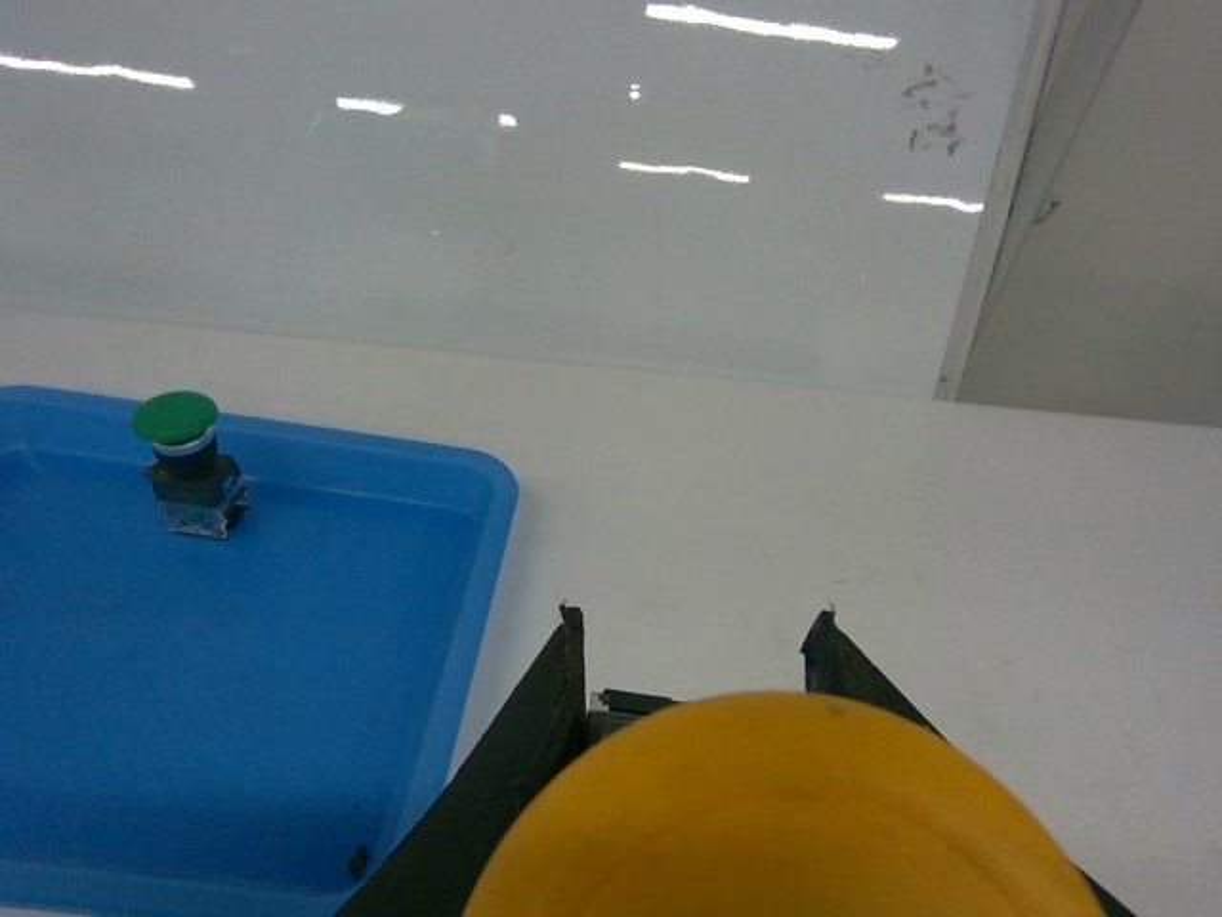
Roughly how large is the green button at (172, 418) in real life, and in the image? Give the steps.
Real size ~ 3.8 cm
Edges: (134, 418), (216, 418)
Size in pixels = 216 - 134 = 82 px
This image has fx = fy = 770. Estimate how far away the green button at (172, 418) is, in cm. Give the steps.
Depth = focal length * real size / size in pixels = 770 * 3.8 / 82 = 35.7 cm
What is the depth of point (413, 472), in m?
0.45
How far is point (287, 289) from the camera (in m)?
0.58
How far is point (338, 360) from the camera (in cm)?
55.9
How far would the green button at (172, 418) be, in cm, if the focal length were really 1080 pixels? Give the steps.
Depth = focal length * real size / size in pixels = 1080 * 3.8 / 82 = 50.0 cm
